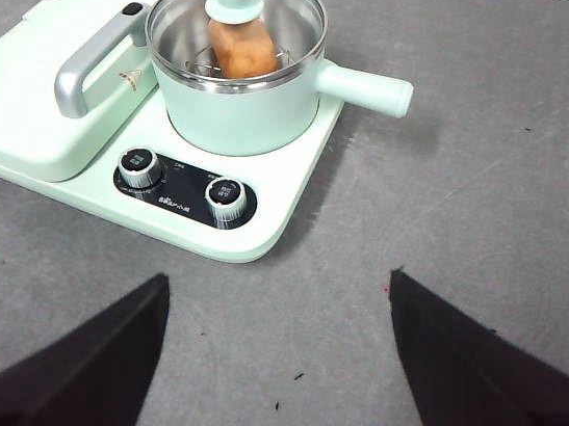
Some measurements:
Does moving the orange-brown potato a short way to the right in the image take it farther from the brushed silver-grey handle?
yes
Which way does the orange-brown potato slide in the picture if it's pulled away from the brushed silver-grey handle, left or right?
right
